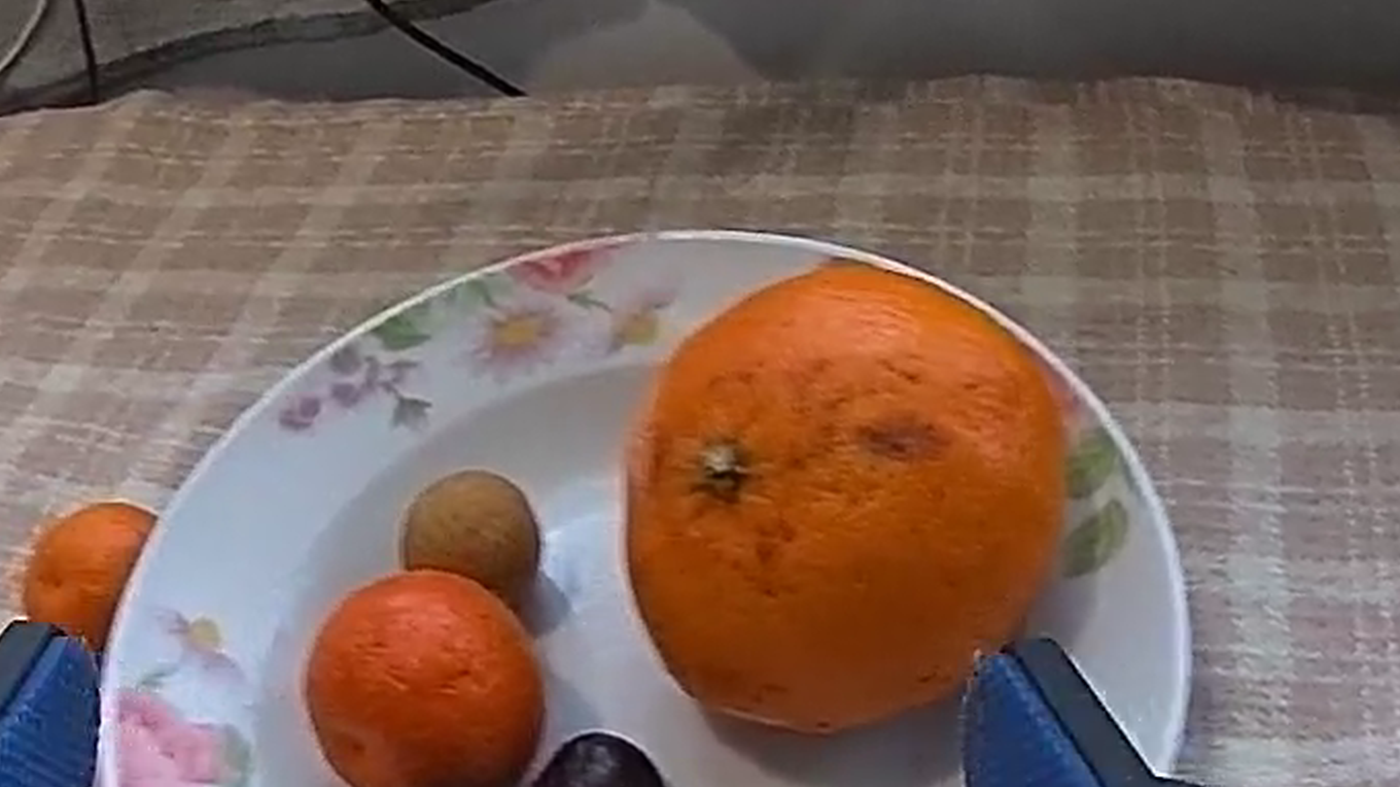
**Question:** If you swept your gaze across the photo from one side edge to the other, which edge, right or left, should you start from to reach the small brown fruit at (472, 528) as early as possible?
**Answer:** left

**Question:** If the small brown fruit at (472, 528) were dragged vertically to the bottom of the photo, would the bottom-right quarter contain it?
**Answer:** no

